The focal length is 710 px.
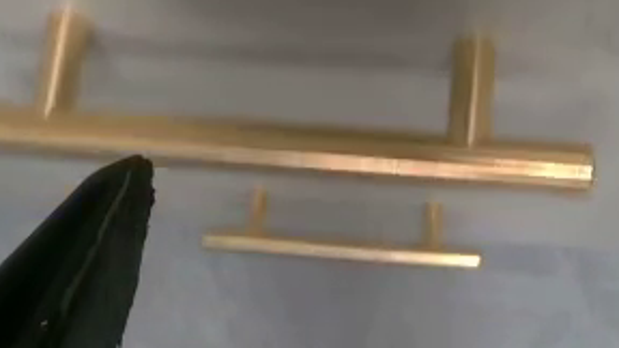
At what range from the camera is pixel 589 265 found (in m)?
0.537

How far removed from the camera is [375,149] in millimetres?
174

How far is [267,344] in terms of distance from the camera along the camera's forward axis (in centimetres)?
56.5

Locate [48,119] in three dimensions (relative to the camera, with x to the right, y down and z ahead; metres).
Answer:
(-0.066, -0.014, 0.187)

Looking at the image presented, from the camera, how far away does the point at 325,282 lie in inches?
22.34

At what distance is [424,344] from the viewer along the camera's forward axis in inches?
21.49

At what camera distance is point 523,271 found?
54.5 cm

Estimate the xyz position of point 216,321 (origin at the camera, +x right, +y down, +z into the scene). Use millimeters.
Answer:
(-74, 119, 576)

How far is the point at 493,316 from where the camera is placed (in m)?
0.542

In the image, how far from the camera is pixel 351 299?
56.2 centimetres

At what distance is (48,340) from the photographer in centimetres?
9.5
